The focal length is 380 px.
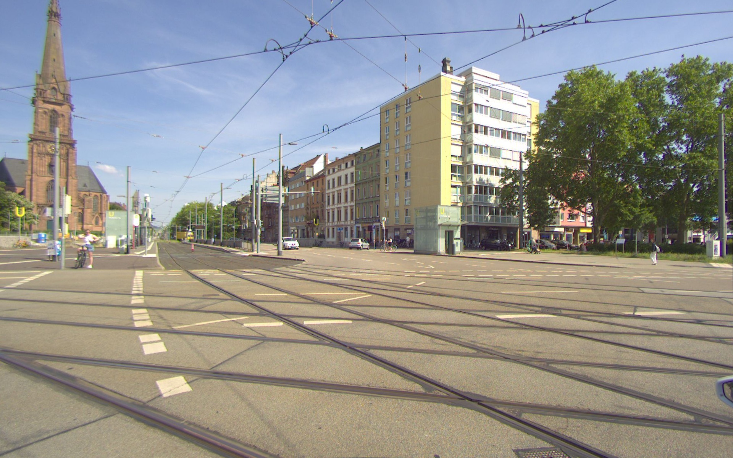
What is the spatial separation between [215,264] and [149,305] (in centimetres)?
1299

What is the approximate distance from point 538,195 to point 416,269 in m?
27.7

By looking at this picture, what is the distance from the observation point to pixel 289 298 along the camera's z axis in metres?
9.60

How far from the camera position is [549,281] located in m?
12.9

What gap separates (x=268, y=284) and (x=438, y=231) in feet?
77.4

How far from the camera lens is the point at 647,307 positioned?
8290mm

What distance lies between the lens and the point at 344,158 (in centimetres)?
7514

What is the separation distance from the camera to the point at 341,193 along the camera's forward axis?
76298 mm

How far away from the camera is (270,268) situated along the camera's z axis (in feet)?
60.0

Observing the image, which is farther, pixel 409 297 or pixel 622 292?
pixel 622 292

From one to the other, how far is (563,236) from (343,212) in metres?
40.2

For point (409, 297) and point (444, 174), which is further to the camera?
point (444, 174)

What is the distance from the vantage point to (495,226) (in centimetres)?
5560

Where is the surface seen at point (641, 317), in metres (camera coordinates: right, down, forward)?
(5.26, 1.59, 7.26)

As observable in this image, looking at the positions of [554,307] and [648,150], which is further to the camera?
[648,150]

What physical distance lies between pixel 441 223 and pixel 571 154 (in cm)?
1939

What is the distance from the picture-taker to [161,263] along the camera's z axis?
69.6 ft

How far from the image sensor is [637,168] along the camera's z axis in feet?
124

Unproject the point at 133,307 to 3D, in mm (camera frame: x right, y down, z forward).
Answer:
(-5266, 1615, 8407)

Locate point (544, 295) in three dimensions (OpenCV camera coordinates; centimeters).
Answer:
(466, 163, 996)

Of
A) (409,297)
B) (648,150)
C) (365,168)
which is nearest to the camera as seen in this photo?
(409,297)

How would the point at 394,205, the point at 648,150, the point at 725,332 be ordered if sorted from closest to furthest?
the point at 725,332
the point at 648,150
the point at 394,205

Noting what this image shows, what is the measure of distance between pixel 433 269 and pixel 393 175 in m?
43.6
